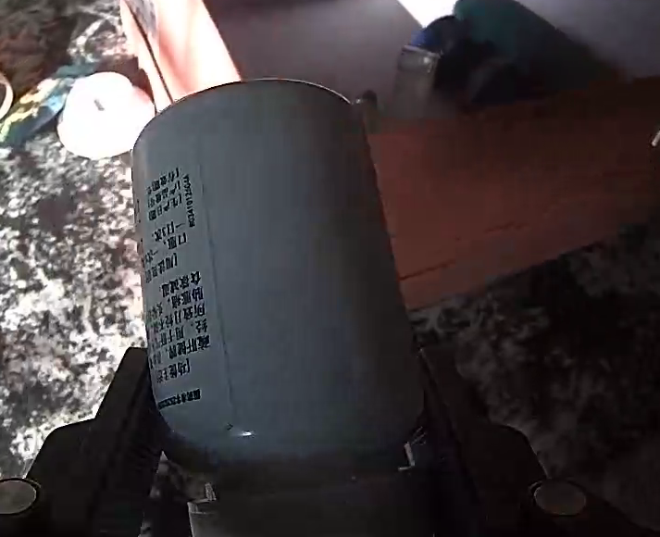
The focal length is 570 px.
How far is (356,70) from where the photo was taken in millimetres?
480

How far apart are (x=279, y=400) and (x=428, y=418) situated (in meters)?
0.026

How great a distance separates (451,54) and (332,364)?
362mm

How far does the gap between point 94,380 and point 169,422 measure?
0.220m

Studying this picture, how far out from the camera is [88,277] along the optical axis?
0.337 meters

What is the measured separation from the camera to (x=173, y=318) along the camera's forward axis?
0.336 feet

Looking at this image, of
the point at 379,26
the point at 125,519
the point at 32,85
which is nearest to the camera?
the point at 125,519

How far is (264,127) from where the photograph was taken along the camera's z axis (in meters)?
0.106

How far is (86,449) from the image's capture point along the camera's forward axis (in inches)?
3.46

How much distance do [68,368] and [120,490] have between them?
240 millimetres

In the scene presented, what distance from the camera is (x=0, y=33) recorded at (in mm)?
452

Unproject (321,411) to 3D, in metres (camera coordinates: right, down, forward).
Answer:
(-0.001, 0.021, 0.096)

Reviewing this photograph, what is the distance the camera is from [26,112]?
381 mm

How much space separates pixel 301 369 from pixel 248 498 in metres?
0.022

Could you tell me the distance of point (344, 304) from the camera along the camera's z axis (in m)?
0.102

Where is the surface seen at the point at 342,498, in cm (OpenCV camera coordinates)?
(0.2, 3.5, 9.4)

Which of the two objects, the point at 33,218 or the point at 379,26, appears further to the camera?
the point at 379,26

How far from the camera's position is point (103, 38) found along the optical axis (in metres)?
0.455

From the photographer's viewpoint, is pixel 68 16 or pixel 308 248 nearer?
pixel 308 248

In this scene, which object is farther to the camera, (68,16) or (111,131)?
(68,16)

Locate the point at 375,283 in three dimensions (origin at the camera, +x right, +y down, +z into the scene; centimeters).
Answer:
(0.7, 0.3, 10.6)

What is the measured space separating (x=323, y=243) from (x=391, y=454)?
0.115ft

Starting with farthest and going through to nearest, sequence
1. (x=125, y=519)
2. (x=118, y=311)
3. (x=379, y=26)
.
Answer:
1. (x=379, y=26)
2. (x=118, y=311)
3. (x=125, y=519)
